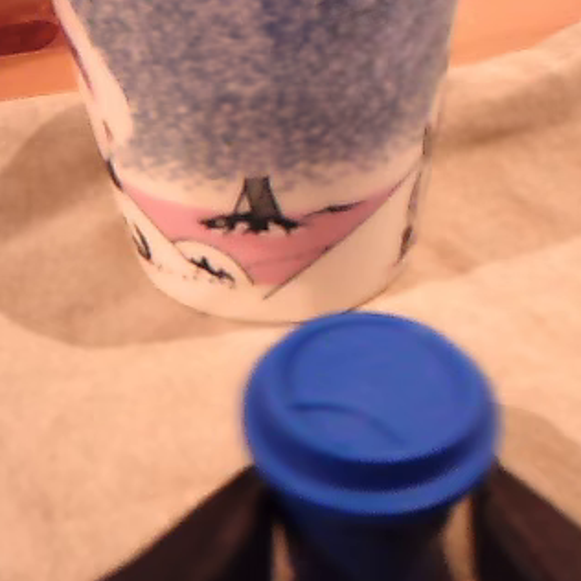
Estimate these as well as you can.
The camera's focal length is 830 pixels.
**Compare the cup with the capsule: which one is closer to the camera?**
The capsule is closer.

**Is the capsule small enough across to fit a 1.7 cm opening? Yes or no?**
no

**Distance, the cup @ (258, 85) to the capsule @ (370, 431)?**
I get 6.5 cm.

